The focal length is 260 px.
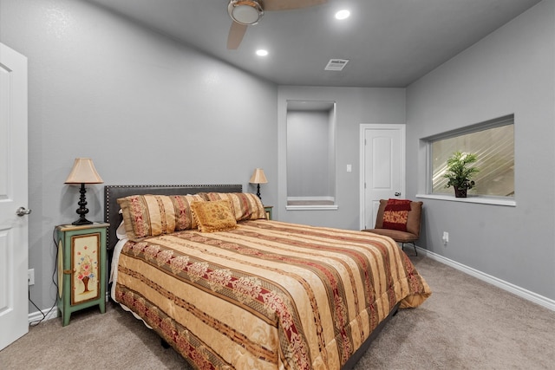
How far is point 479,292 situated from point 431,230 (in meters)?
1.34

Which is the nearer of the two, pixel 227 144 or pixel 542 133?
pixel 542 133

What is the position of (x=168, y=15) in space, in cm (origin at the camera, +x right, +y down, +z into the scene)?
(-111, -173, 262)

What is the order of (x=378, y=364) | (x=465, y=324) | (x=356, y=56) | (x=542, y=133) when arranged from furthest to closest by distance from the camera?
(x=356, y=56) → (x=542, y=133) → (x=465, y=324) → (x=378, y=364)

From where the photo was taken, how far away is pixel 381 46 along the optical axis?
320cm

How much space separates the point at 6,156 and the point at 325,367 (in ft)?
7.99

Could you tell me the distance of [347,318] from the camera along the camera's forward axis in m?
1.41

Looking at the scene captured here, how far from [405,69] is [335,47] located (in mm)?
1354

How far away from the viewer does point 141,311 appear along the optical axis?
186 centimetres

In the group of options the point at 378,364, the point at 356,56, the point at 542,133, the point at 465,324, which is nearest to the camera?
the point at 378,364

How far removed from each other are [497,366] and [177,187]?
308 centimetres

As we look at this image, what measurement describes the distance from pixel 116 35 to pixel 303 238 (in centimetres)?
271

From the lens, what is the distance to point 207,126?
3395 mm

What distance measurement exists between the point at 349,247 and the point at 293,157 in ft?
15.6

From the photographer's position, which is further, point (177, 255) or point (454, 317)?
point (454, 317)

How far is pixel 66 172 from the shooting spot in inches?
89.0

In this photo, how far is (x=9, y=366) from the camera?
1.56 metres

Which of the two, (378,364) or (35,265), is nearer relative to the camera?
(378,364)

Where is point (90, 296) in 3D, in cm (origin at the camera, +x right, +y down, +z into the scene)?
(-156, 93, 214)

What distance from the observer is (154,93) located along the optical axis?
2865 millimetres

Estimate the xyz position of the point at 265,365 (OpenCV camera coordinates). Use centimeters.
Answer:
(-5, 72, 103)

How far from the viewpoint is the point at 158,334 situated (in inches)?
67.6

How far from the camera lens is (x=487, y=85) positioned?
300 cm
